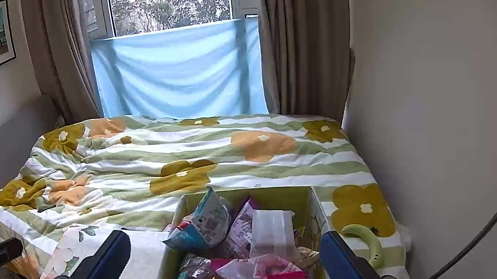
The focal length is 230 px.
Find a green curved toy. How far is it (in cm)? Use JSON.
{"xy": [367, 238], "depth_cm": 55.5}
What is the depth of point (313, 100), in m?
1.329
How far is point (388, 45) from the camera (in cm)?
64.6
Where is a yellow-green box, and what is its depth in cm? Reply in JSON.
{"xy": [171, 271], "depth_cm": 30.7}
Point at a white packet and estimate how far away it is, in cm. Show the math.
Pixel: (272, 229)
Edge pixels: (251, 232), (294, 236)
Apparent size = √((294 - 251)² + (236 - 232)²) = 43 px
True size ≈ 6.3 cm
Distance = focal length · true size / apparent size = 230 · 6.3 / 43 = 33.7 cm
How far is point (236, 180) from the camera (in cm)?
85.8
